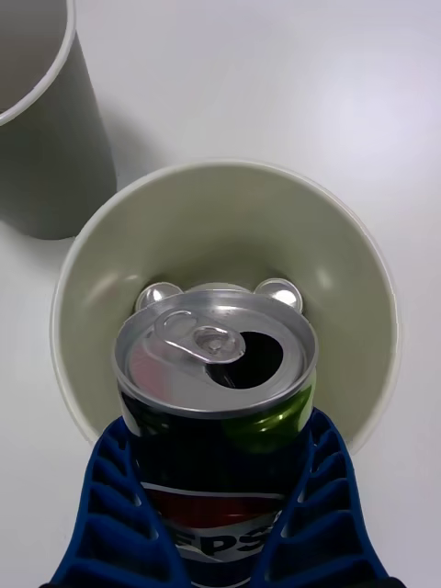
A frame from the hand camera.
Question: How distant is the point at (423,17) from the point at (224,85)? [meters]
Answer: 0.341m

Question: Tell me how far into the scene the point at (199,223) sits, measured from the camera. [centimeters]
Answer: 29.7cm

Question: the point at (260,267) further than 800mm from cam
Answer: no

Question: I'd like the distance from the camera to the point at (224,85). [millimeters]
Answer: 518mm

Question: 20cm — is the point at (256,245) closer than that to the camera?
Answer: no

